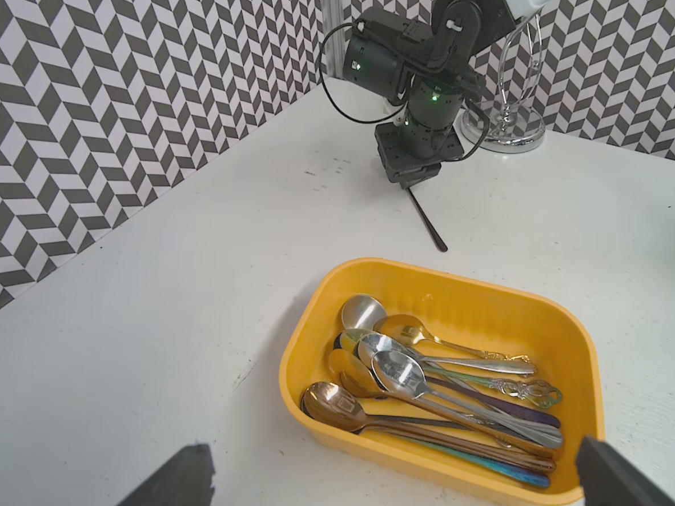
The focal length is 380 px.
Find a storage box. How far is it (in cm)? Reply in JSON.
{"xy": [481, 315], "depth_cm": 37.5}
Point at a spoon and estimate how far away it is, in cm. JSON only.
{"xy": [401, 327], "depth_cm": 38.6}
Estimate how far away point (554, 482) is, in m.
0.294
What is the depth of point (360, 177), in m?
0.576
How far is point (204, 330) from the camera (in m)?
0.395
